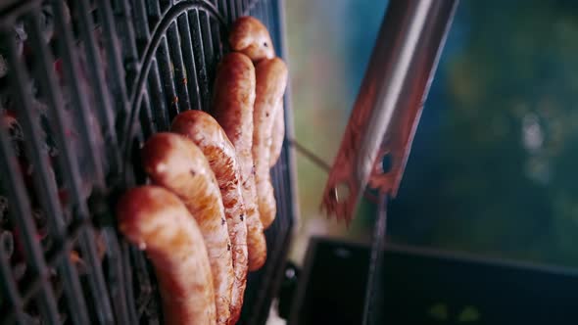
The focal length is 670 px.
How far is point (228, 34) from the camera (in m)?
0.46
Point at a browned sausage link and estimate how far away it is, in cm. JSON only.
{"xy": [240, 137], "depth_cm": 41.2}
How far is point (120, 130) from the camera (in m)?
0.34
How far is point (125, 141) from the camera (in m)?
0.34
